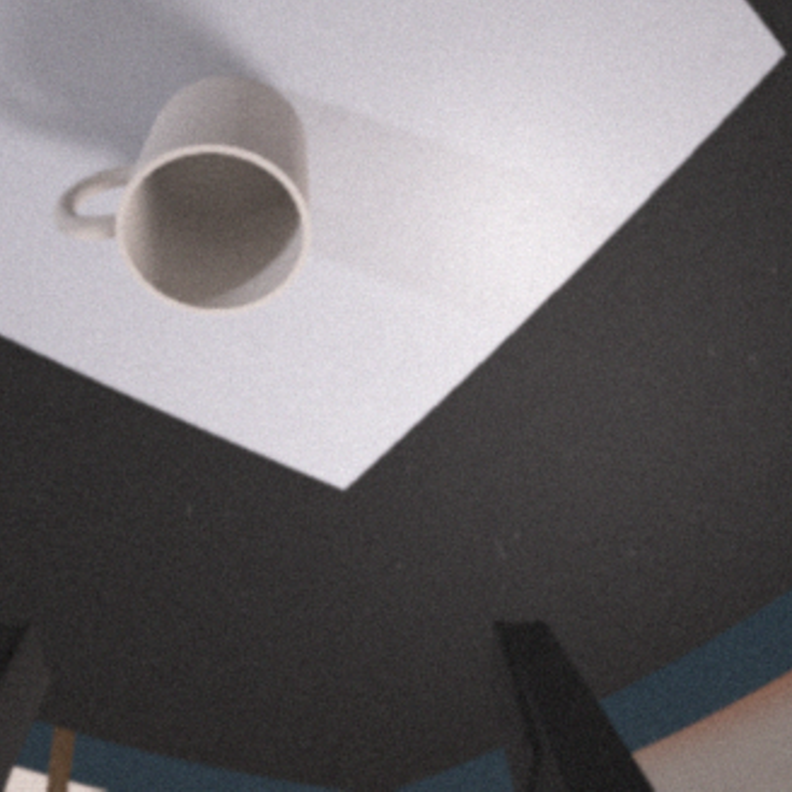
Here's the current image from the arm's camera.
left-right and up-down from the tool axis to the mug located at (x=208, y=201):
left by 5.0 cm and up by 3.6 cm
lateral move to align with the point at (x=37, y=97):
left by 13.0 cm
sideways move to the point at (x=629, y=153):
right by 16.7 cm
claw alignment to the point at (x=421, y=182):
right by 5.6 cm and up by 4.5 cm
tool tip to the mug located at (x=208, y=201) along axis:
27.1 cm
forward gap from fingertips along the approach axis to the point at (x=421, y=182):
27.8 cm
